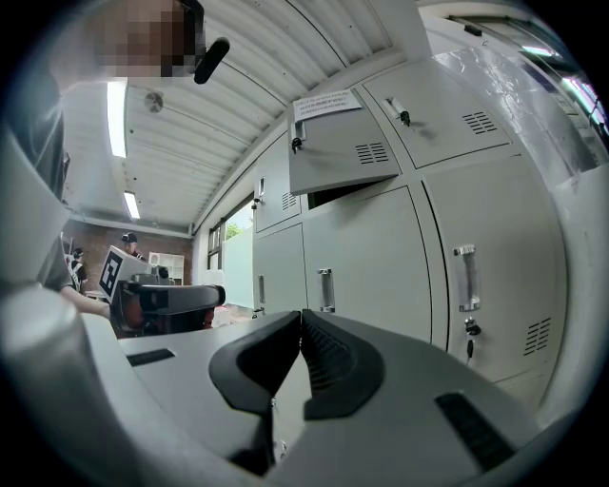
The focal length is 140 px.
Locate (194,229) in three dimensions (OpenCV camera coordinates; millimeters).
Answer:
(-3277, -322, 3657)

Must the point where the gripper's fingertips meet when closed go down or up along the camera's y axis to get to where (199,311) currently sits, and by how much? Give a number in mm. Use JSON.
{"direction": "down", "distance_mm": 34}

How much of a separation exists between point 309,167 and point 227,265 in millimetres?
2810

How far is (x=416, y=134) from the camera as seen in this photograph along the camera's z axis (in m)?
0.239

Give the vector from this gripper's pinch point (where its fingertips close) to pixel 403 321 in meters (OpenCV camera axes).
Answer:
(0.200, 0.103, 0.117)

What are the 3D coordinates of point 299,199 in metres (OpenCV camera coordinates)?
(-0.017, -0.135, 0.458)

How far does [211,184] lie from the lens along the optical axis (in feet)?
7.612

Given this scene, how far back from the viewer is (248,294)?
2001mm

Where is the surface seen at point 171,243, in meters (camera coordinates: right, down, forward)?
(-3.882, 0.074, 3.304)

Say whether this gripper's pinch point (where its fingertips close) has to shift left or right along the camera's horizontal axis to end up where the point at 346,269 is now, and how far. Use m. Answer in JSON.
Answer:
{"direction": "right", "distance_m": 0.105}

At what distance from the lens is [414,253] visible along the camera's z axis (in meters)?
0.234

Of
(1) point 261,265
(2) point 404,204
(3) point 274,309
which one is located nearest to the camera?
(2) point 404,204

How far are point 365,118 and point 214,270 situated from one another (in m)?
1.962

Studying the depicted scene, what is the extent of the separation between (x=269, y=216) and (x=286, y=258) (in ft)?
0.650

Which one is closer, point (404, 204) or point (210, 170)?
point (404, 204)

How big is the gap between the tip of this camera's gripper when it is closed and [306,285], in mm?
296

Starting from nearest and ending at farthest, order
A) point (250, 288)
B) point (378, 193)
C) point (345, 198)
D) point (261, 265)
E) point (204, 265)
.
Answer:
1. point (378, 193)
2. point (345, 198)
3. point (261, 265)
4. point (250, 288)
5. point (204, 265)

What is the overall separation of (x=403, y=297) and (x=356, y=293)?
0.329 ft

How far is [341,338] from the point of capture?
66 mm

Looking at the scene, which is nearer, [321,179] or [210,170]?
[321,179]

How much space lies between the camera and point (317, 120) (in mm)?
362

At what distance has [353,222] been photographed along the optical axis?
1.074ft

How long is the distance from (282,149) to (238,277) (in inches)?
87.77

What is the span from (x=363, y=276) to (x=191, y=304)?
304 mm

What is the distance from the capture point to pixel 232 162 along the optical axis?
1938mm

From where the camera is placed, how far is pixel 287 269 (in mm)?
448
